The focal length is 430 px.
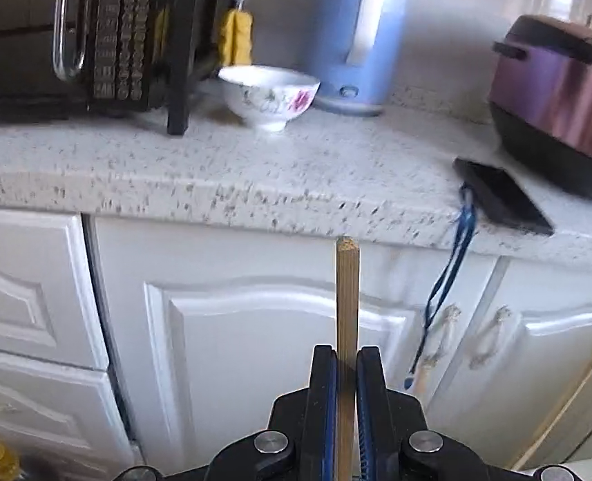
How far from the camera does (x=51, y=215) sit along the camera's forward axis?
372mm

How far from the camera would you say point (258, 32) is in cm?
72.7

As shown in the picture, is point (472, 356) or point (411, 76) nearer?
point (472, 356)

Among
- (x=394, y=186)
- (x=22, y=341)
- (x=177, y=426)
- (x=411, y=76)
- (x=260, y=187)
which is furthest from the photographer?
(x=411, y=76)

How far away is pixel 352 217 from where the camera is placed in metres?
0.380

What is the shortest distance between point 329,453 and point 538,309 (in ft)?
1.654

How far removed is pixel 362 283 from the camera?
0.446m

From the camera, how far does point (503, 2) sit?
68.1 centimetres

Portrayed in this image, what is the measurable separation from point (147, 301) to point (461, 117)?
2.273ft

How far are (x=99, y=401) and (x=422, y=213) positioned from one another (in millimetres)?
459

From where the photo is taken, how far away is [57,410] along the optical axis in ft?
1.667

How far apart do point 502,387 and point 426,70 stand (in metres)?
0.594

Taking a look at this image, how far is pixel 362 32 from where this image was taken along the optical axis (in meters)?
0.523

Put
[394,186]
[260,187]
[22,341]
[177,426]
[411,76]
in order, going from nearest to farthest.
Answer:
1. [260,187]
2. [394,186]
3. [22,341]
4. [177,426]
5. [411,76]

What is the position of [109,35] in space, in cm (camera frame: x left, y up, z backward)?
(20.2, 21.6, -38.4)

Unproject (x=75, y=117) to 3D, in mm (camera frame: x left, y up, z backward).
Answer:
(288, 159, -484)

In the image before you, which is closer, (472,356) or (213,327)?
(213,327)

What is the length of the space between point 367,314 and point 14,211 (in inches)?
15.79

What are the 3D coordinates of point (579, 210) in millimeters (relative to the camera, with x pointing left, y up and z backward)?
(-362, 43, -461)

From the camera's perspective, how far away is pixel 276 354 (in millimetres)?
498

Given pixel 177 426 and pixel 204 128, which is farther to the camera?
pixel 177 426

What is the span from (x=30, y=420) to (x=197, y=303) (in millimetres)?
373

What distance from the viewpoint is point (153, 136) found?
447mm
